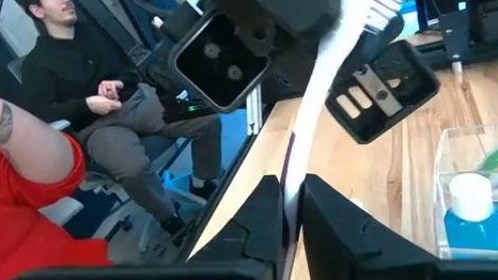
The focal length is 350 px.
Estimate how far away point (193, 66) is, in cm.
18.4
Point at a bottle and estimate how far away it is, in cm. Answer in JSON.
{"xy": [473, 215], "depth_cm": 20.0}
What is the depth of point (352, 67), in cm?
18.4
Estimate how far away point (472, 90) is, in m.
0.453
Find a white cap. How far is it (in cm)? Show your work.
Position in the image: (469, 185)
Edge pixels: (470, 173), (470, 220)
Apparent size = 220 - 173 = 47 px
Real size ~ 2.9 cm
Distance from the camera = focal length * real size / apparent size = 350 * 2.9 / 47 = 21.6 cm
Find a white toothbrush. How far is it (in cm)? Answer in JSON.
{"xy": [359, 20], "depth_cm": 10.7}
